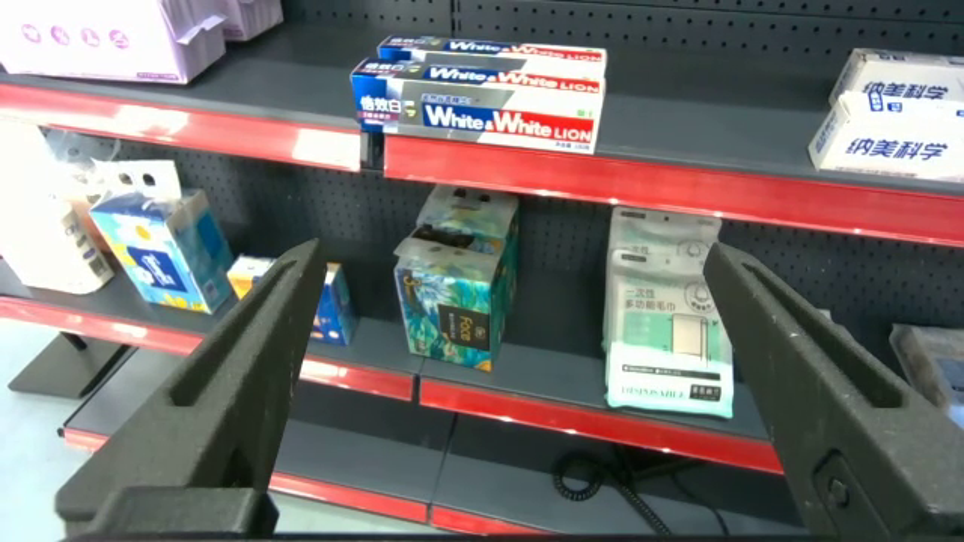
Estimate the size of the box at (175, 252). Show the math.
Physical size ≈ 20.2 cm
Endpoints: (140, 193), (211, 312)
Apparent size = √((211 − 140)² + (312 − 193)²) = 139 px
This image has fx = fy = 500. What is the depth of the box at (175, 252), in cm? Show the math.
Depth = focal length × physical size ÷ apparent size = 500 × 20.2 ÷ 139 = 72.7 cm
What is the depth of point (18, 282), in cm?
87.0
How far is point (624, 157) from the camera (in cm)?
43.3
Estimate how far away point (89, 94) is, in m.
0.513
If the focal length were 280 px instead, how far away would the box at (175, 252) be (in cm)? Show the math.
Depth = focal length × physical size ÷ apparent size = 280 × 20.2 ÷ 139 = 40.7 cm
